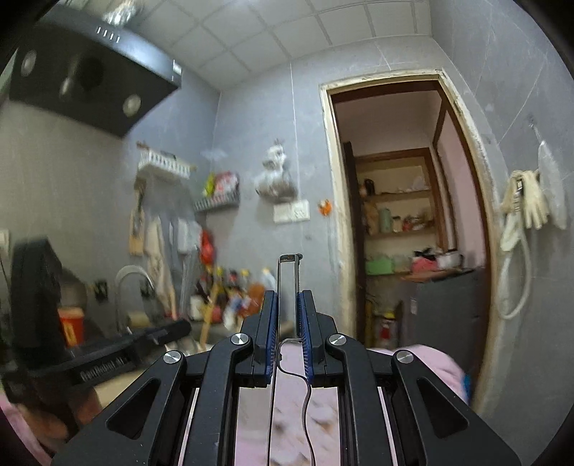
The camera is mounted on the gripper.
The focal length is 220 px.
Of the two, the spot at pixel (472, 256) and the spot at pixel (365, 229), the one nearest the camera is the spot at pixel (472, 256).
Along the camera's viewing axis, the spot at pixel (216, 91) is 134.9 centimeters out.
The estimated distance from the spot at pixel (365, 229) to the spot at pixel (216, 91) is 182.1 centimeters.
The real-world distance between the spot at pixel (182, 191) and the spot at pixel (142, 108) is approximately 55.3 centimeters.
The estimated depth of the spot at pixel (182, 191) from the camera is 108.3 centimeters.
The distance between the lens and the spot at pixel (142, 108) is 57.9 centimeters.
Taking depth into account, the spot at pixel (109, 173) and the spot at pixel (224, 299) are 78.1 centimeters apart.
